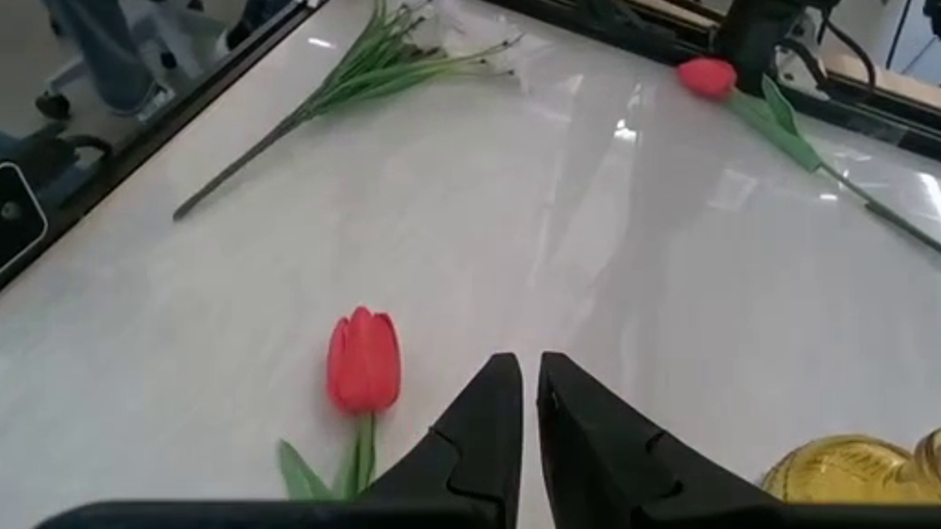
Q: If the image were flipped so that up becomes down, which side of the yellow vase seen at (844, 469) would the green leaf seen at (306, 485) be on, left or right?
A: Left
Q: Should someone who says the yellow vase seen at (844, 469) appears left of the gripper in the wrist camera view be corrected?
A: Yes
